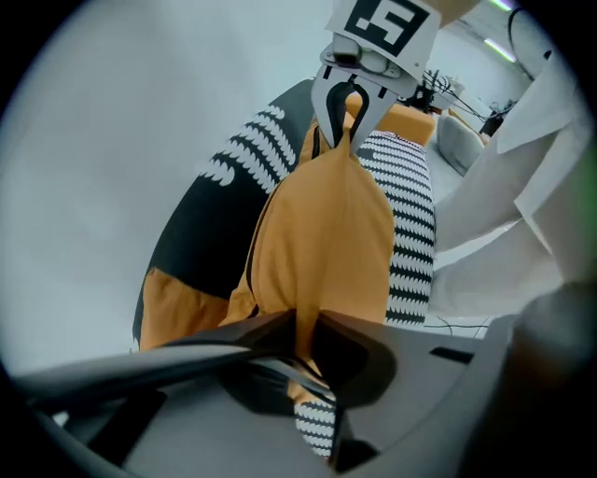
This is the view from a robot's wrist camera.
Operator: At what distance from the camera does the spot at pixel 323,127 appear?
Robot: 16.8 cm
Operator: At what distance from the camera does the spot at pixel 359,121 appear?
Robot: 14.4 cm
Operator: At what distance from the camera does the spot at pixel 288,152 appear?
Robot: 37.8 cm
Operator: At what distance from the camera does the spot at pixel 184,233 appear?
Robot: 21.4 cm
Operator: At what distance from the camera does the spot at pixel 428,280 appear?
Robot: 33.1 cm
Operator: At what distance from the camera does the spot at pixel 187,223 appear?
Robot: 21.8 cm
